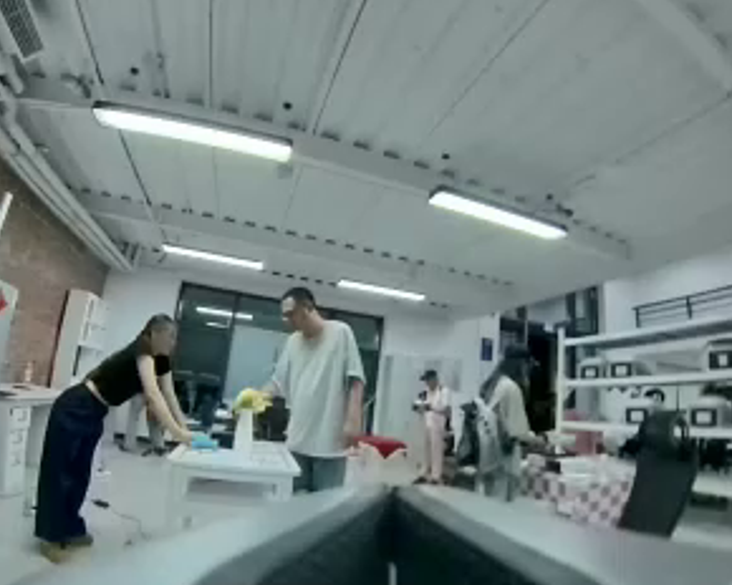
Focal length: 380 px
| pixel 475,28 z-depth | 63.4 inches. |
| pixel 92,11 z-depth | 61.2 inches. |
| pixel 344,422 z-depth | 84.6 inches. |
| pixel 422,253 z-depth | 178.6 inches. |
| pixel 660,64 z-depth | 59.2 inches. |
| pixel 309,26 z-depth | 67.7 inches. |
